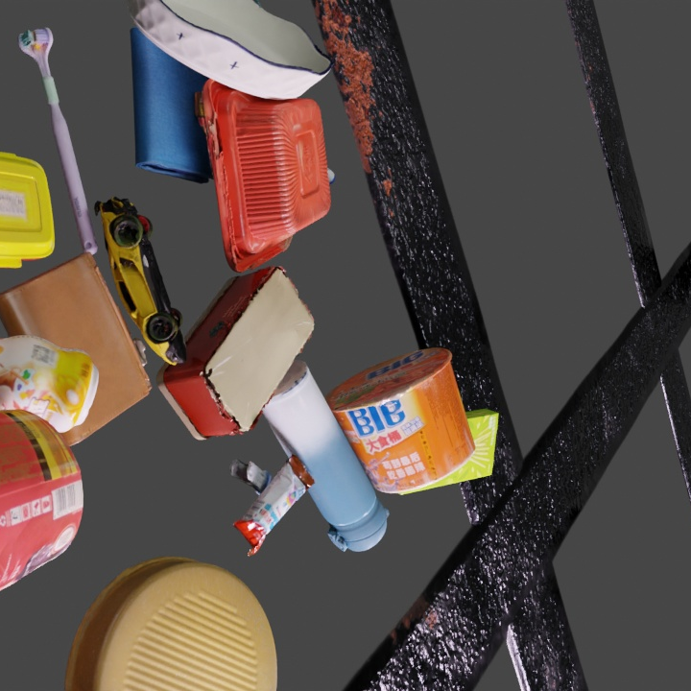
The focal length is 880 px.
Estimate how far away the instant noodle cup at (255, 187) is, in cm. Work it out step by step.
Edges: (211, 79), (247, 271)
True size across the line of sight ≈ 19.1 cm
Size in pixels = √((247 - 211)² + (271 - 79)²) = 195 px
Distance = focal length × true size / size in pixels = 880 × 19.1 / 195 = 86.2 cm
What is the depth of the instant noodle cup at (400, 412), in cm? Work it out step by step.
Edges: (327, 402), (452, 359)
True size across the line of sight ≈ 14.4 cm
Size in pixels = √((452 - 327)² + (402 - 359)²) = 132 px
Distance = focal length × true size / size in pixels = 880 × 14.4 / 132 = 96.0 cm
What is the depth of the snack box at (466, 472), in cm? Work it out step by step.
Edges: (483, 409), (416, 492)
True size across the line of sight ≈ 13.2 cm
Size in pixels = √((483 - 416)² + (492 - 409)²) = 107 px
Distance = focal length × true size / size in pixels = 880 × 13.2 / 107 = 108.6 cm
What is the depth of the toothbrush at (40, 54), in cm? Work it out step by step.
Edges: (37, 28), (84, 252)
True size across the line of sight ≈ 19.2 cm
Size in pixels = √((84 - 37)² + (252 - 28)²) = 229 px
Distance = focal length × true size / size in pixels = 880 × 19.2 / 229 = 73.8 cm
